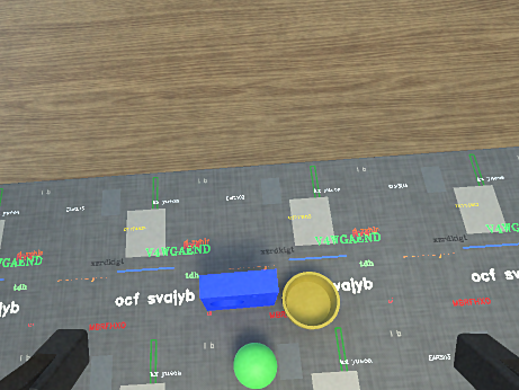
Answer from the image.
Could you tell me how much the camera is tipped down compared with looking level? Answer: 64°
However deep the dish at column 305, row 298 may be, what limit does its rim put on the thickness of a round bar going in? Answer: 5.4 cm
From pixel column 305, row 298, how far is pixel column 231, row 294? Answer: 10.3 cm
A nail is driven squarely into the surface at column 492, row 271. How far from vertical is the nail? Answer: 0°
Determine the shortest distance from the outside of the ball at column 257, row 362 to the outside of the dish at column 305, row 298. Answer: 3.6 cm
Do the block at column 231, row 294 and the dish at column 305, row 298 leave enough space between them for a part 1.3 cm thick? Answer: no
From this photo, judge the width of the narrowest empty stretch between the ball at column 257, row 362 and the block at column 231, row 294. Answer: 3.9 cm
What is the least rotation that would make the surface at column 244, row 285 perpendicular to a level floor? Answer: 90°
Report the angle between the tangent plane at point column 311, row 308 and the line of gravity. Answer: 90°
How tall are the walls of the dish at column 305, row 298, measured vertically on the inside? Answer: 1.8 cm
